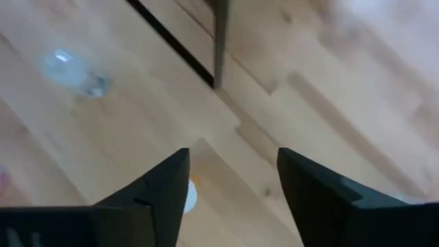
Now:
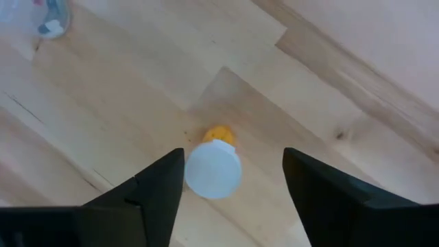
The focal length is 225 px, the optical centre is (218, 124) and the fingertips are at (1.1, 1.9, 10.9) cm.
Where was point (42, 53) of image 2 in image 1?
[80, 104]
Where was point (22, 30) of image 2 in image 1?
[70, 89]
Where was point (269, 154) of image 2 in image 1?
[223, 202]
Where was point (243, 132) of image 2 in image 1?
[207, 184]
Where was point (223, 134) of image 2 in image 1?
[194, 182]
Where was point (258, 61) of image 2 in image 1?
[222, 137]
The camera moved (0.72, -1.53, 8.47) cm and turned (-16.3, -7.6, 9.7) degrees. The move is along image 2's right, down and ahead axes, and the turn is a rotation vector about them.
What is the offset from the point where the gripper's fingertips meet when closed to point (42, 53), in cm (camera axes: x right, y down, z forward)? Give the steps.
Match in image 1: (80, 104)
Lens distortion: small
Corrected for the turn = (80, 104) rotated by (16.3, 7.6, -9.7) degrees = (106, 62)
Parallax in x = 106 - 42 = 64 px
Pixels from centre = 106 - 218 = -112 px
Depth = (focal length · move right - pixels from centre · move ahead) / parallax = (225 · 0.72 - (-112) · 8.47) / 64 = (162 - (-948.64)) / 64 = 1110.64 / 64 = 17.4 cm
Right of the camera ≈ -13.8 cm
Down from the camera ≈ -5.6 cm
Offset = (right, down, depth) - fingertips = (-13.8, -5.6, 17.4) - (1.1, 1.9, 10.9) = (-14.9, -7.5, 6.5) cm
Would closing now pinch that exact spot? no
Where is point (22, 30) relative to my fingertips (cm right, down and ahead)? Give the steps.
Match in image 1: (70, 89)
Lens distortion: small
Corrected for the turn = (70, 89) rotated by (16.3, 7.6, -9.7) degrees = (92, 48)
Parallax in x = 92 - 22 = 70 px
Pixels from centre = 92 - 218 = -126 px
Depth = (focal length · move right - pixels from centre · move ahead) / parallax = (225 · 0.72 - (-126) · 8.47) / 70 = (162 - (-1067.22)) / 70 = 1229.22 / 70 = 17.6 cm
Right of the camera ≈ -15.5 cm
Down from the camera ≈ -7.4 cm
Offset = (right, down, depth) - fingertips = (-15.5, -7.4, 17.6) - (1.1, 1.9, 10.9) = (-16.6, -9.3, 6.7) cm
Would closing now pinch that exact spot? no
